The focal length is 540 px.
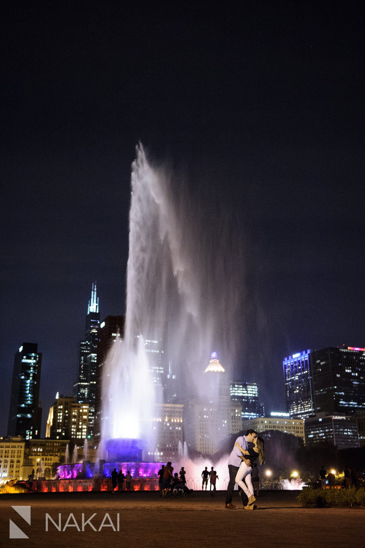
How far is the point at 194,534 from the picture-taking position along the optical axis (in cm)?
1072

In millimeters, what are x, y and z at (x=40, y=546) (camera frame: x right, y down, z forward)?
(-2411, 4647, 9180)

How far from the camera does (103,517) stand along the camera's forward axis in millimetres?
14305

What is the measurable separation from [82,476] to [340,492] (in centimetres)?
4047

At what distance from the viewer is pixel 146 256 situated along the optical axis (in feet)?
250

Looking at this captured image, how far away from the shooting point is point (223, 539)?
9.96 metres

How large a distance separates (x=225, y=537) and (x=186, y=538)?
0.78 m

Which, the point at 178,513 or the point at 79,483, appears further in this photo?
the point at 79,483

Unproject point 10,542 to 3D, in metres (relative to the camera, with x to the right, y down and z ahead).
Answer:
(-3.03, 4.75, 9.52)

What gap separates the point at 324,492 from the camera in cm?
1850

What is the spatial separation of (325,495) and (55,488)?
24.8 meters

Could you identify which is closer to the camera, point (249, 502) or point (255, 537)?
point (255, 537)

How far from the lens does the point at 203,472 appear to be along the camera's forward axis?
36312 millimetres

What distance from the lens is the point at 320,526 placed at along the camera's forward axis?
39.4 ft

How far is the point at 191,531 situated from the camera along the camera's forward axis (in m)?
11.1

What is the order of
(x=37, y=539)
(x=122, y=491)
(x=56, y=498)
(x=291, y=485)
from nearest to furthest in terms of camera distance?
(x=37, y=539) → (x=56, y=498) → (x=122, y=491) → (x=291, y=485)

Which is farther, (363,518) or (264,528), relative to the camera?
(363,518)

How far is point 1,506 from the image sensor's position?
18672 mm

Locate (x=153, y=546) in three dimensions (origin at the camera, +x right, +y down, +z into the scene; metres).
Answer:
(-0.49, 4.66, 9.21)

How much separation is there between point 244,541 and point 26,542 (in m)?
3.92

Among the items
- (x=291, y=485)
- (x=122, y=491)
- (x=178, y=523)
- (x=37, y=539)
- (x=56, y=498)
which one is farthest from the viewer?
(x=291, y=485)

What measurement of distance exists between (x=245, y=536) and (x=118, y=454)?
162ft

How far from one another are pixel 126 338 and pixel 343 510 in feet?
204
